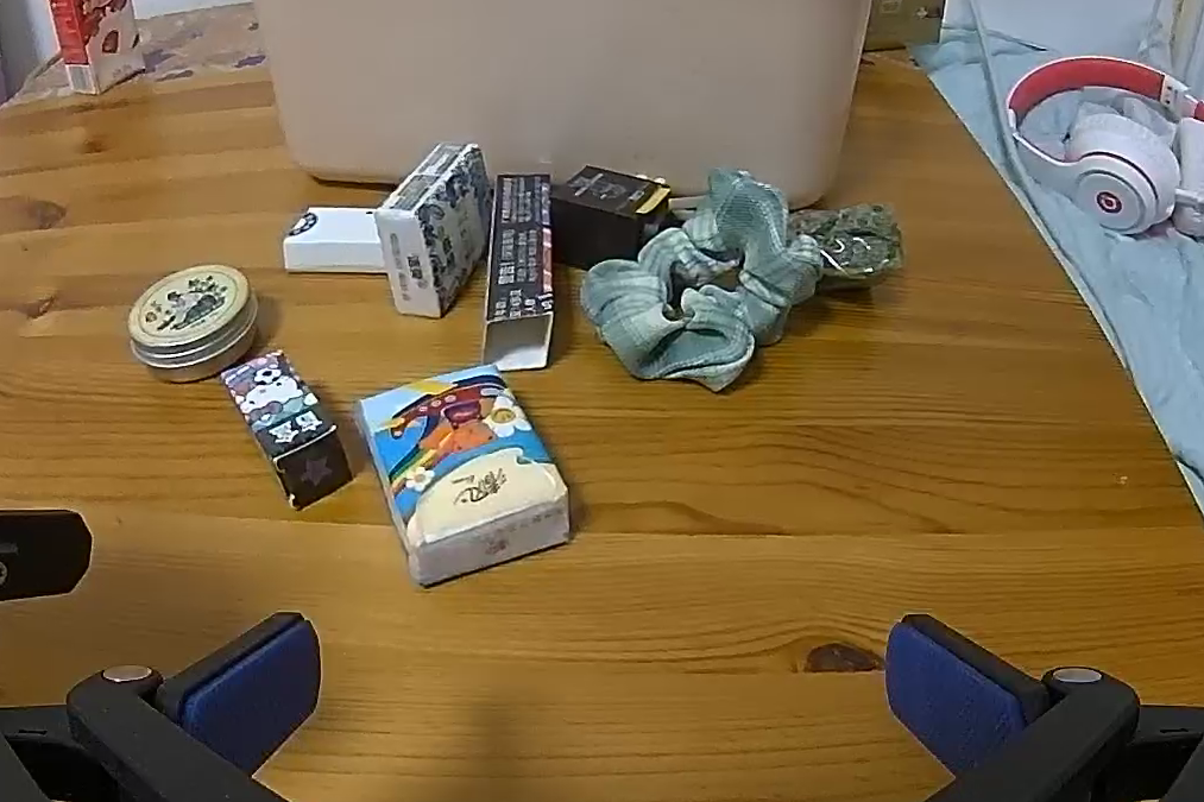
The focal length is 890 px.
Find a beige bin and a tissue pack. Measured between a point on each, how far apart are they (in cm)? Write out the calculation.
Beige bin: pixel (565, 58), depth ≈ 35.0 cm
Tissue pack: pixel (465, 474), depth ≈ 25.0 cm
Offset in the image plane ≈ 16.8 cm
Depth offset = 35.0 - 25.0 = 10.0 cm
Total distance = sqrt(offset in the image plane^2 + depth offset^2) = sqrt(16.8^2 + 10.0^2) = 19.6 cm
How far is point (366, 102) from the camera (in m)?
0.382
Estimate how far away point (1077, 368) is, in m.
0.327
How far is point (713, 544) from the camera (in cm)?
26.0
